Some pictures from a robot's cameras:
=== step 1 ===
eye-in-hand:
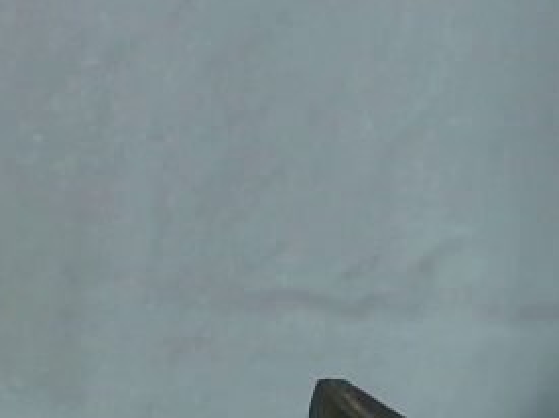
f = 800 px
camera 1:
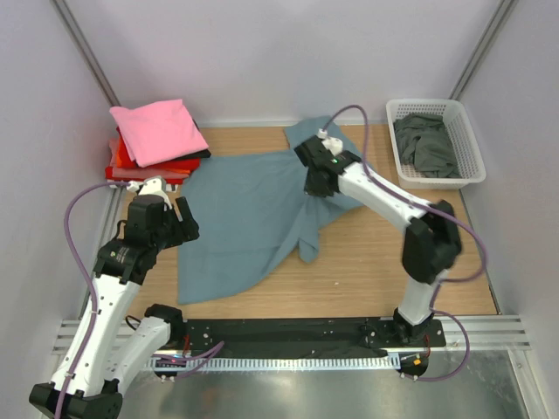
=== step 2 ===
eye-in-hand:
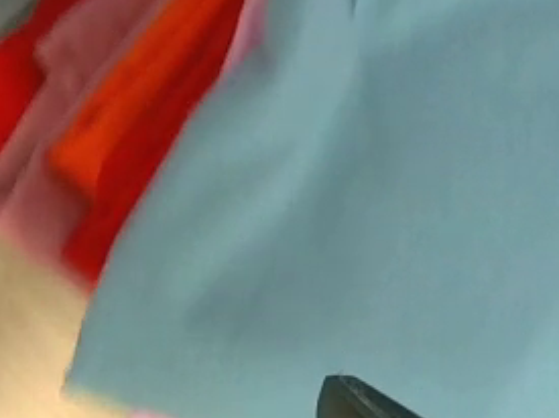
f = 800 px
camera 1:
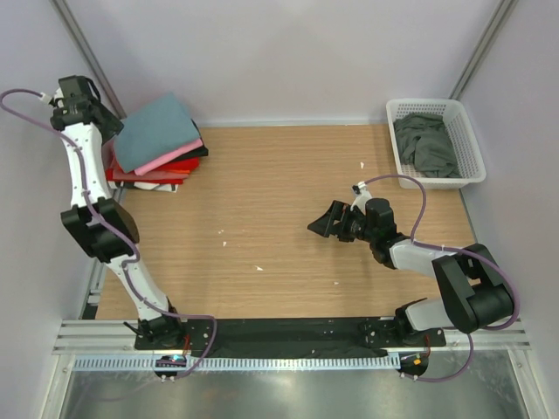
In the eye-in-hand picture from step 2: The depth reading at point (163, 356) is 23 cm.
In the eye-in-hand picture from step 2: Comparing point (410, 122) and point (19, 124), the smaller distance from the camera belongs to point (410, 122).
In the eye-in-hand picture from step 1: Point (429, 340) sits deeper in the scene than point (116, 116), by 5 cm.
